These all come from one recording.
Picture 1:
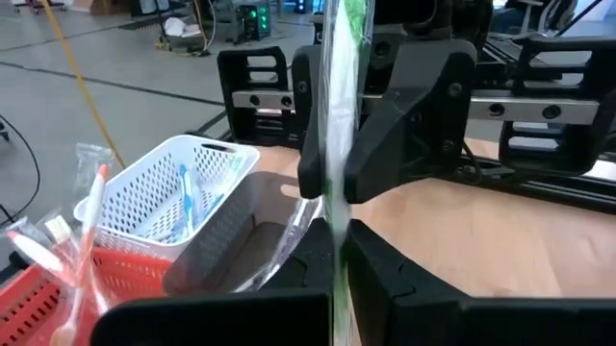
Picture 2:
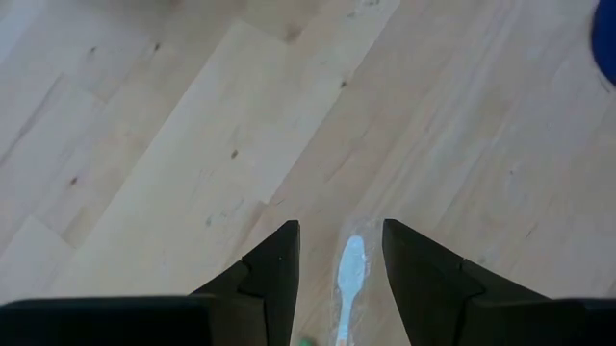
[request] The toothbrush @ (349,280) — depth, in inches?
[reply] Maybe 7.3 inches.
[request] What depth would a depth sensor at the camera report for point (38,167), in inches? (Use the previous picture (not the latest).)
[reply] Somewhere near 75.2 inches.
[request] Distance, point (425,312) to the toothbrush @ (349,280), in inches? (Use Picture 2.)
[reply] My estimate is 4.5 inches.
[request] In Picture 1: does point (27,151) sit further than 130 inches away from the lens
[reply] No.
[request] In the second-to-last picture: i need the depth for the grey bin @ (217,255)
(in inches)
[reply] It's roughly 14.1 inches from the lens.
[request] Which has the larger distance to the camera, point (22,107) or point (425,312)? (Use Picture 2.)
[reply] Point (22,107), I'd say.
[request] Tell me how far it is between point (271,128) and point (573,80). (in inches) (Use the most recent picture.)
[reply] Looks like 7.4 inches.
